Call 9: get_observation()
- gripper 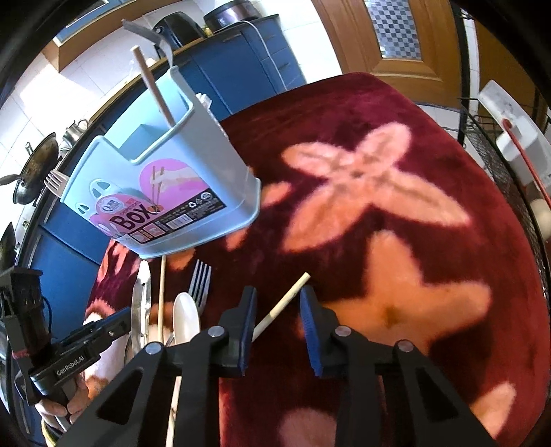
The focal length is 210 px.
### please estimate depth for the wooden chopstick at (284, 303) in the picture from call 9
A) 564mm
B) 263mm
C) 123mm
C)

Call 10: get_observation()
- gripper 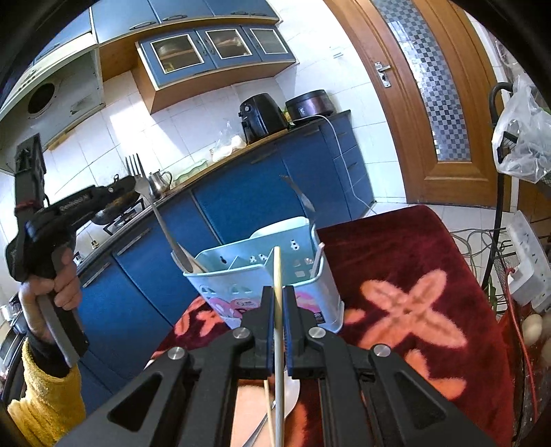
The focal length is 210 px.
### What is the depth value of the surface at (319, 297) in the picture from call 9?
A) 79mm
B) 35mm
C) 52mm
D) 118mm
D)

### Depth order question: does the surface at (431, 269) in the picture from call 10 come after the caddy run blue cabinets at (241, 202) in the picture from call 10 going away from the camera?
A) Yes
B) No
B)

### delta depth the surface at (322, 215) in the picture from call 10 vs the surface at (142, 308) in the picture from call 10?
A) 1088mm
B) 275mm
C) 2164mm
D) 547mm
D)

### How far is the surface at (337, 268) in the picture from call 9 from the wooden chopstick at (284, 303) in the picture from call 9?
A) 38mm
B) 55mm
A)

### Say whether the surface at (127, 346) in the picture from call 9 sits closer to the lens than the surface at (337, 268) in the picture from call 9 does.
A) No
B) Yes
A)

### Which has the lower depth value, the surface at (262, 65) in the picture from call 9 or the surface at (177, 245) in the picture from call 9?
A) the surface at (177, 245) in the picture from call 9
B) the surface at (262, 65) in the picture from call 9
A)

